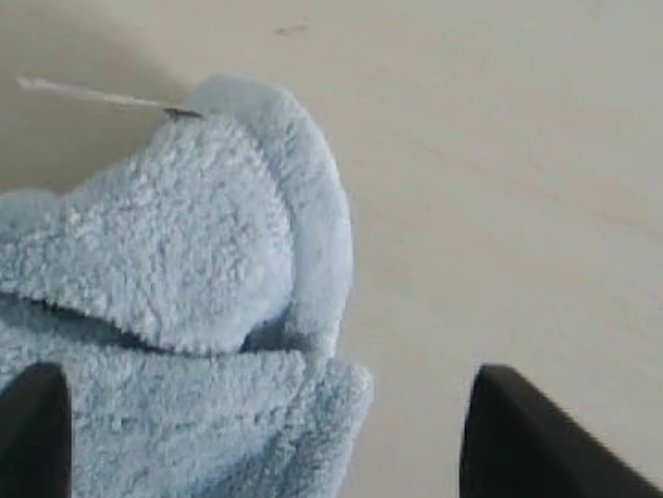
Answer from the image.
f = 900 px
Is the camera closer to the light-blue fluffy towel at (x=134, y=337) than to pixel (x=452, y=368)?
Yes
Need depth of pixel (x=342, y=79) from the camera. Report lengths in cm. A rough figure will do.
28 cm from the camera.
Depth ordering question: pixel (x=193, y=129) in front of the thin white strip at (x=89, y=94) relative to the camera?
Yes
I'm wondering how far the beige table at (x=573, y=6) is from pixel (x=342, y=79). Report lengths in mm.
The distance is about 79 mm.
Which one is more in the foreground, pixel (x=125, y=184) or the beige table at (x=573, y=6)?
The nearer one is pixel (x=125, y=184).
